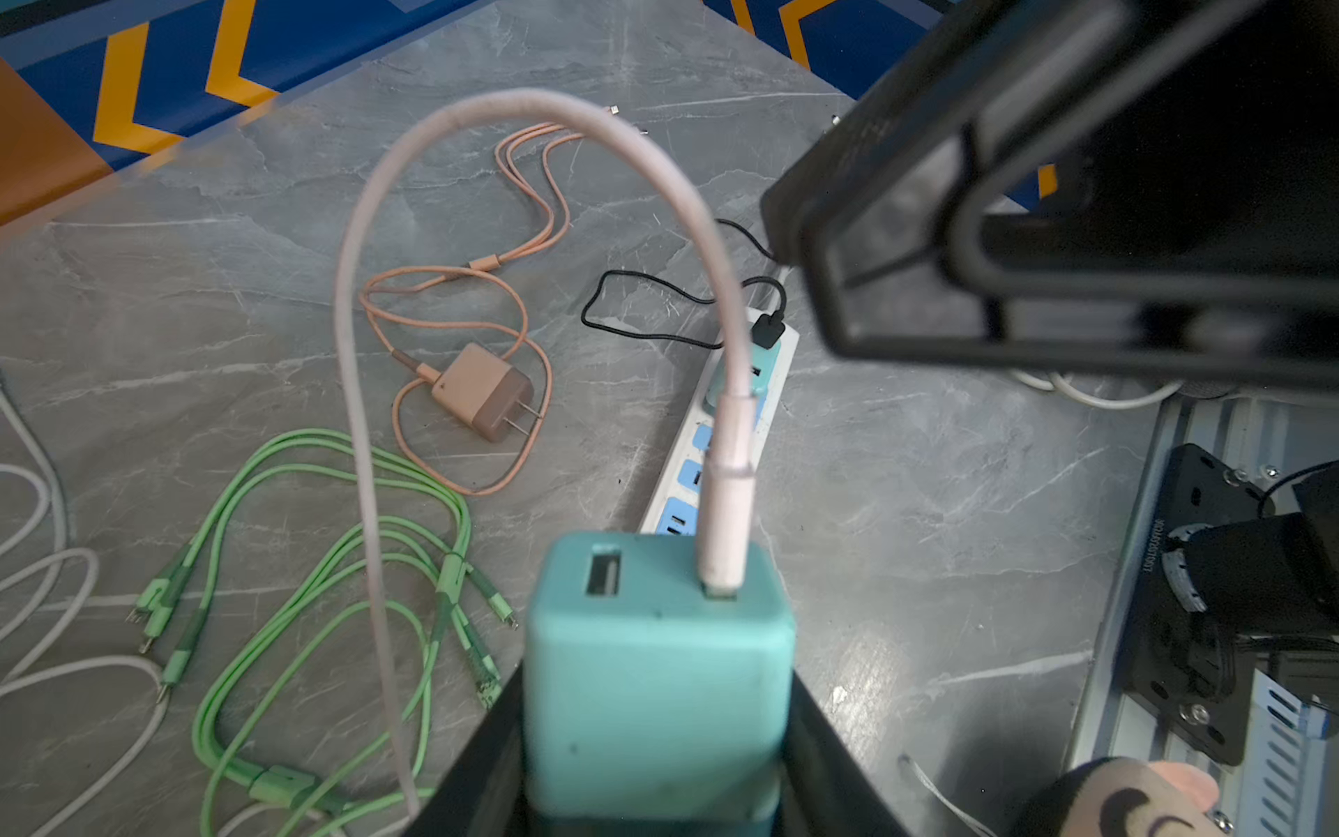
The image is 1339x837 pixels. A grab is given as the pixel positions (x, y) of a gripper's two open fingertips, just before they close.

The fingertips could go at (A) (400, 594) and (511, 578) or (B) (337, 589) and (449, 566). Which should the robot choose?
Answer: A

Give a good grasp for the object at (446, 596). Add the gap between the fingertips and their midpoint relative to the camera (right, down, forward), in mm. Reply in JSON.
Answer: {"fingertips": [[419, 579], [498, 550]], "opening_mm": 43, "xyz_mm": [-110, 81, 262]}

